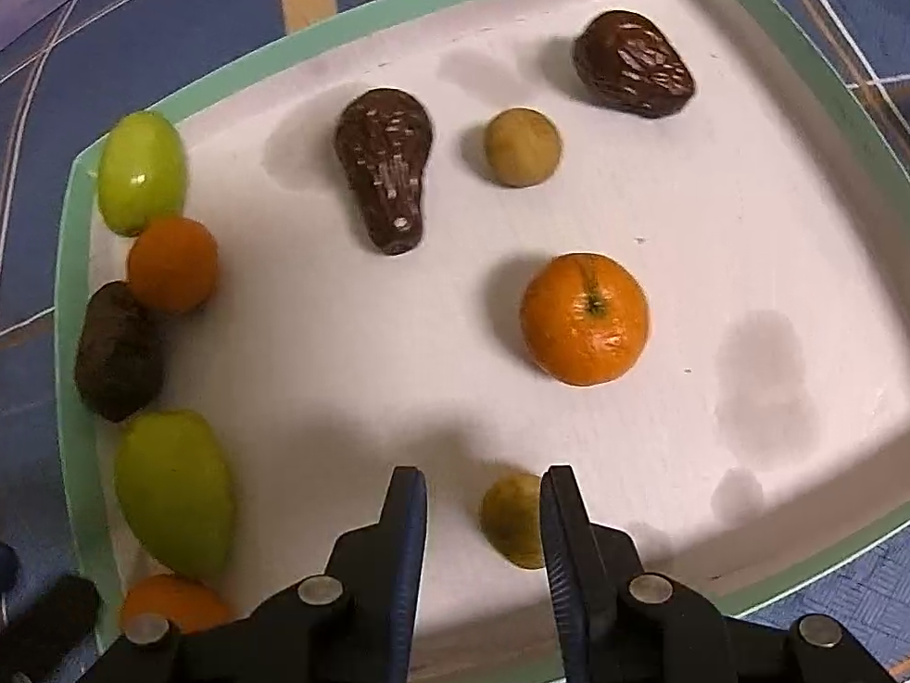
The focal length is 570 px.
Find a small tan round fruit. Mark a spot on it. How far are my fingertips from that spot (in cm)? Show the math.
Where the fingertips would meet: pixel (481, 493), depth: about 12.9 cm
Small tan round fruit: pixel (524, 145), depth: about 16.8 cm
Ahead = object depth - fingertip depth = 16.8 - 12.9 = 3.9 cm
Right of the fingertips: about 1.3 cm
Down from the fingertips: about -9.5 cm
Distance = sqrt(ahead^2 + right^2 + down^2) = sqrt(3.9^2 + 1.3^2 + (-9.5)^2) = 10.4 cm
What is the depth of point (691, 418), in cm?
15.7
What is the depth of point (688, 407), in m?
0.158
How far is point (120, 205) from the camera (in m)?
0.179
